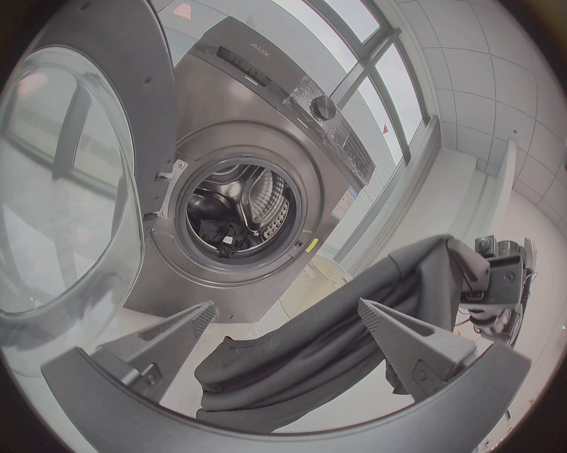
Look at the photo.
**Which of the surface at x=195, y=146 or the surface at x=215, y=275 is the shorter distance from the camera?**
the surface at x=195, y=146

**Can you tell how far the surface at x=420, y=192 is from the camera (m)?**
approximately 1.953 m

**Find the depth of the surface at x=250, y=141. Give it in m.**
approximately 0.289 m

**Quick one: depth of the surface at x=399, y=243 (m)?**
approximately 2.056 m

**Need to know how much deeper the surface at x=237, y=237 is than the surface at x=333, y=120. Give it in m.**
approximately 0.195 m

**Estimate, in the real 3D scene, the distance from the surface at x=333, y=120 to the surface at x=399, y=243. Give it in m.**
approximately 2.486 m

